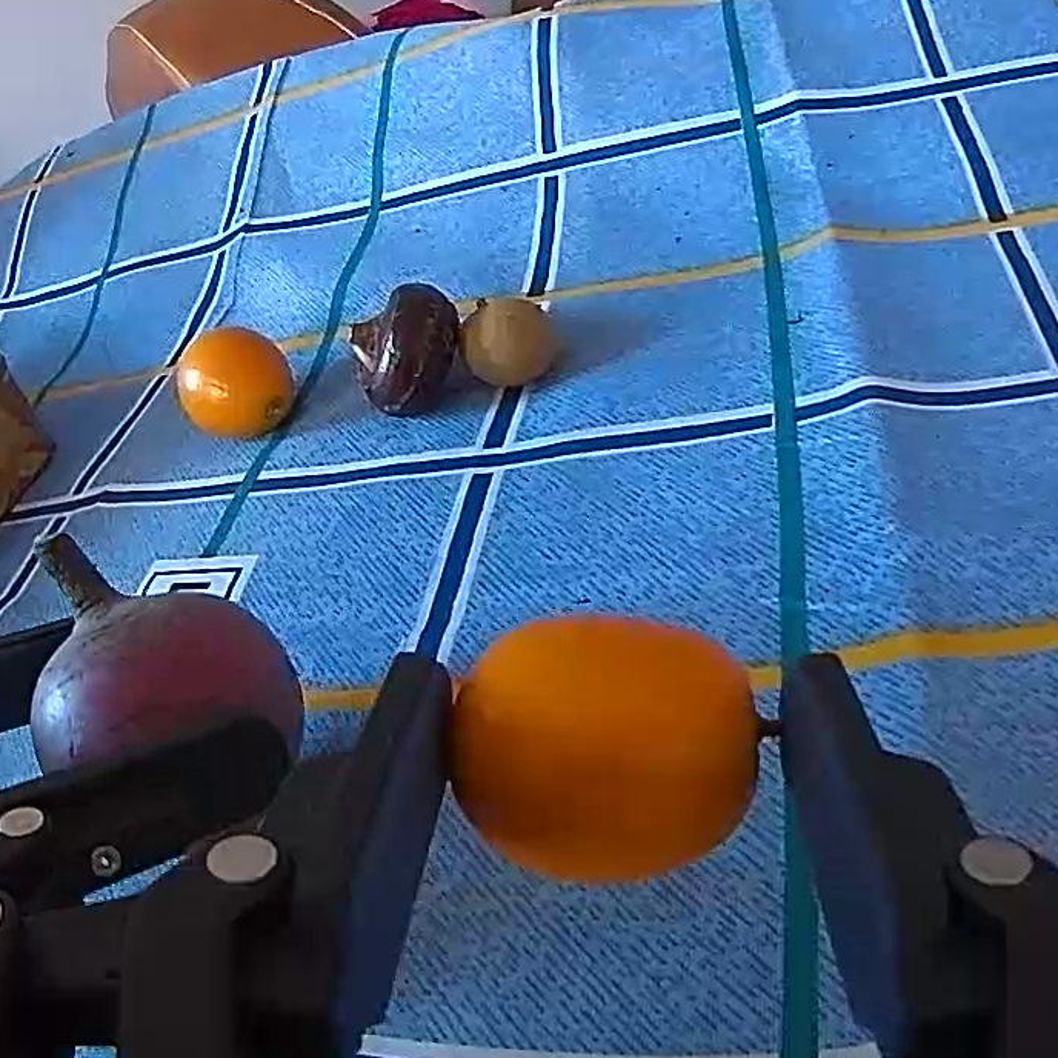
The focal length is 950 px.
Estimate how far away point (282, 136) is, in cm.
41.0
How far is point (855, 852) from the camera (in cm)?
8.3
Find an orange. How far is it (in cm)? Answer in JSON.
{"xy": [602, 738], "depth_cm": 10.4}
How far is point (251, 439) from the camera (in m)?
0.289
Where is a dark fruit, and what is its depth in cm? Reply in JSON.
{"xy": [149, 669], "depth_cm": 14.2}
